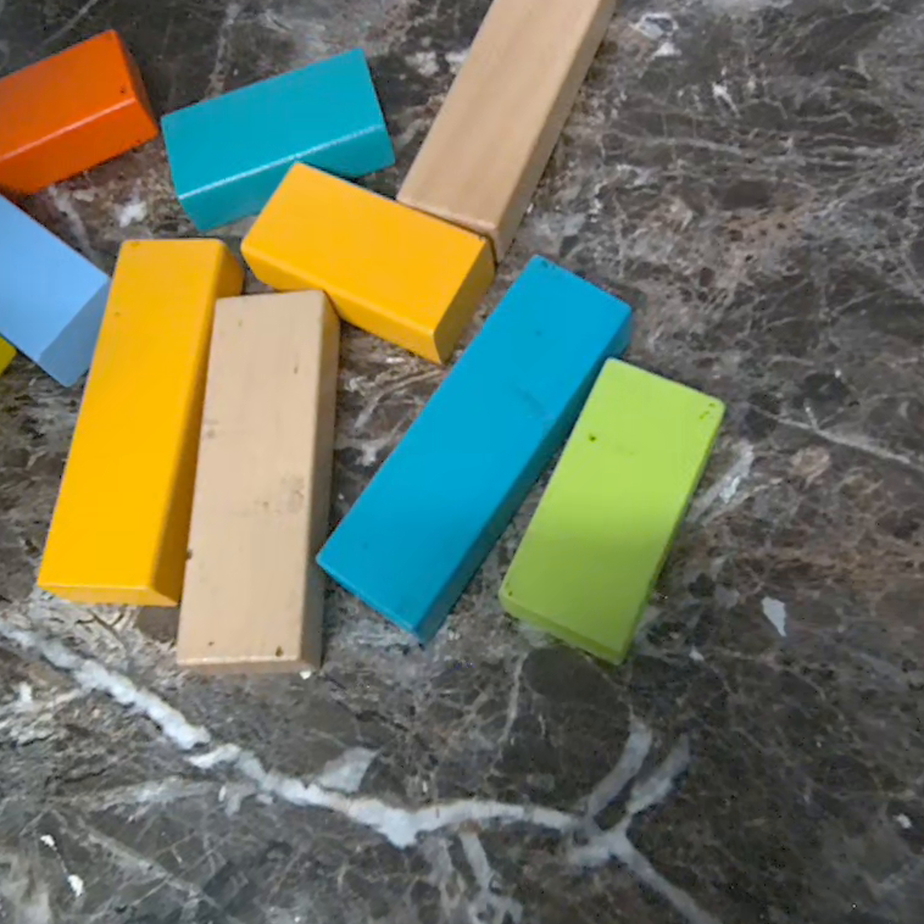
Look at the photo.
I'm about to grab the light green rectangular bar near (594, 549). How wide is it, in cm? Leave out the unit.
3.0
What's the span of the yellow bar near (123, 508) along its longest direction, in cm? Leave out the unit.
9.2
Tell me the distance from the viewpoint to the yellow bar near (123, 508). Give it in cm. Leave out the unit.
19.7
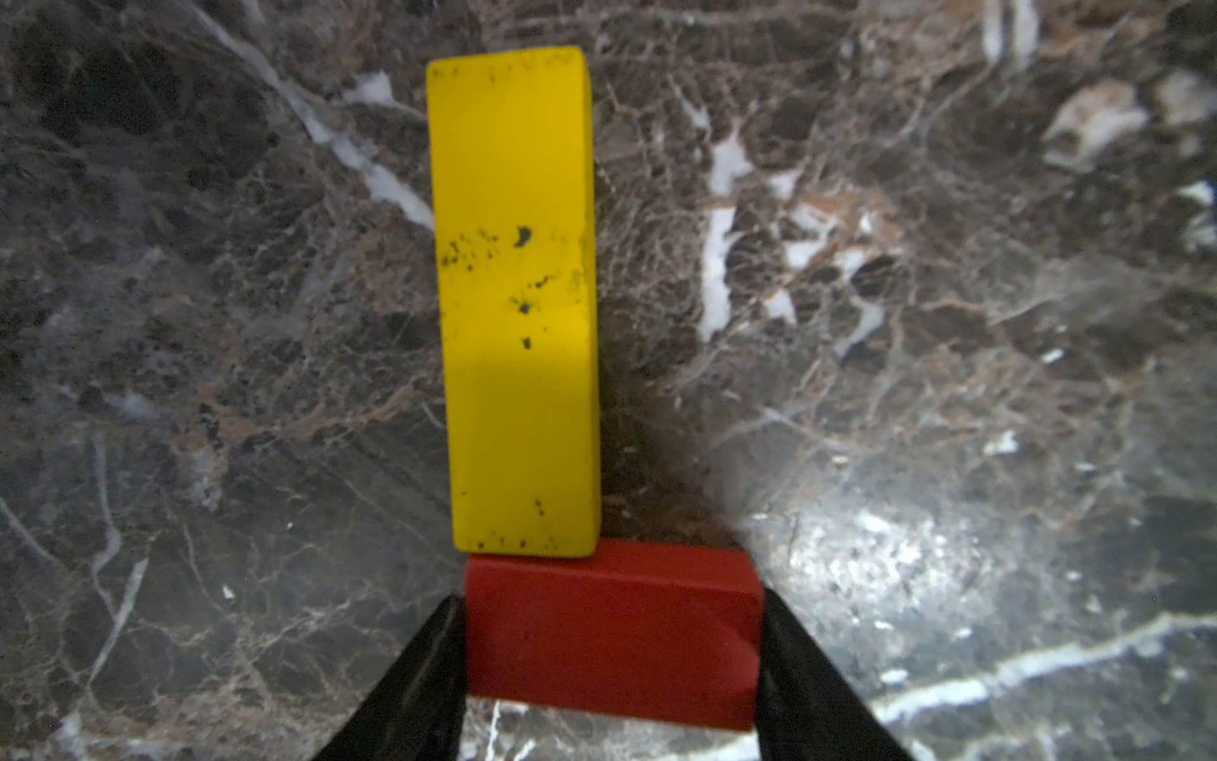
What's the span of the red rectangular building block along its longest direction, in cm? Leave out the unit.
5.8
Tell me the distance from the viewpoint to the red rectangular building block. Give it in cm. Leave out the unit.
8.4
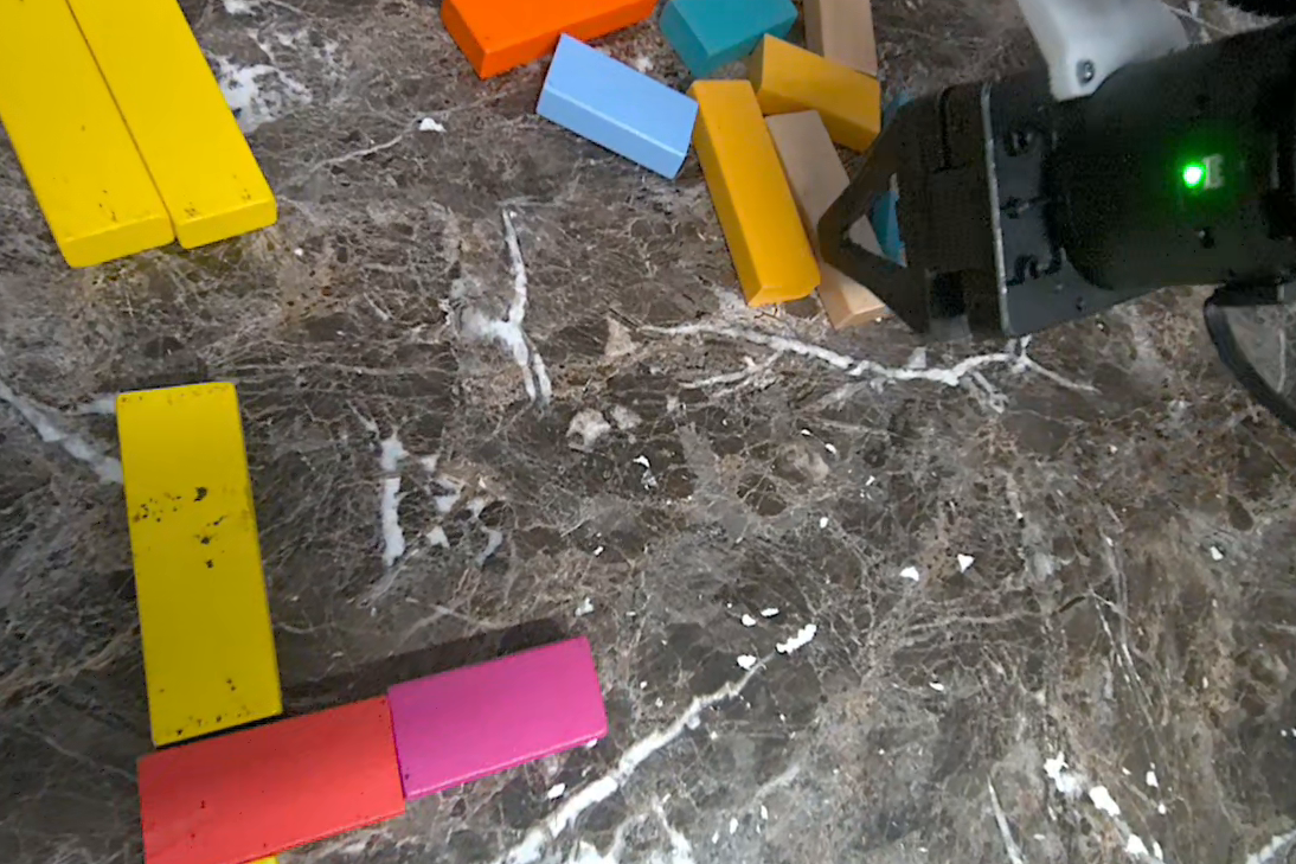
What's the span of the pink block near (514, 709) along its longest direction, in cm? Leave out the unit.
5.9
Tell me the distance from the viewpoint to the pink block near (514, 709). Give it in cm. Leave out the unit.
23.0
